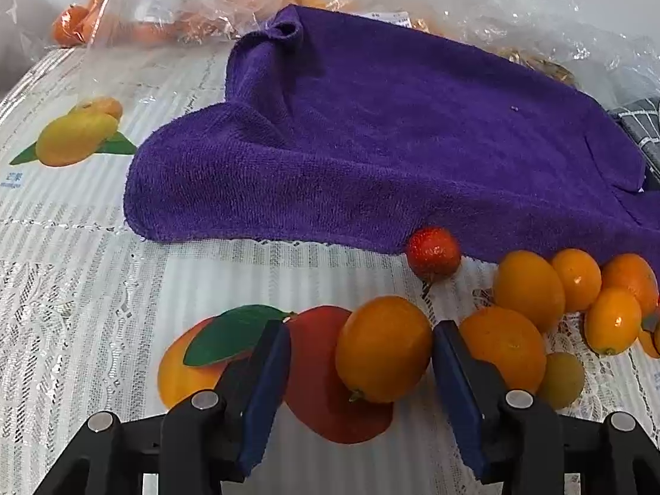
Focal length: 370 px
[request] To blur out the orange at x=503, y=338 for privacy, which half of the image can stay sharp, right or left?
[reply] left
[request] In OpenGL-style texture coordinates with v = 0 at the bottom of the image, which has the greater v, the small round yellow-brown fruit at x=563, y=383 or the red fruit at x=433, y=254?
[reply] the red fruit
